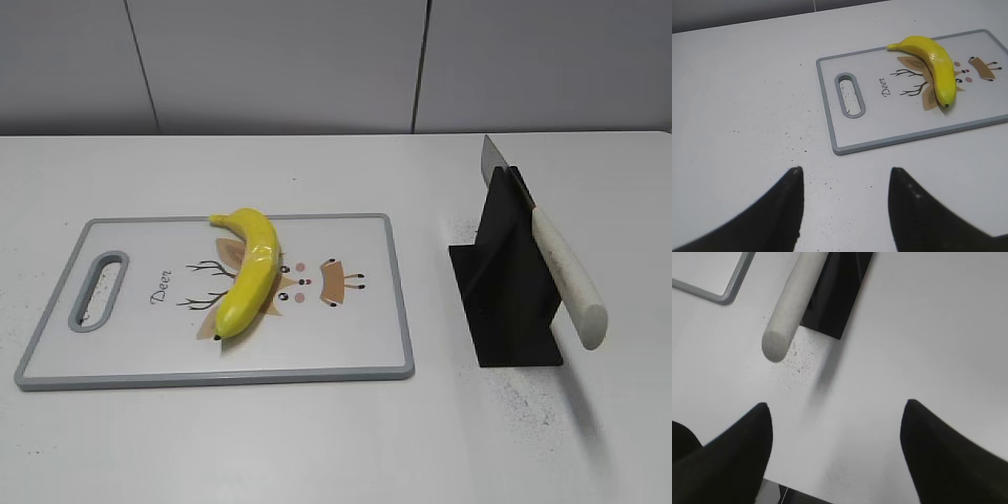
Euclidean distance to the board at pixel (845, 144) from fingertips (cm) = 25.8
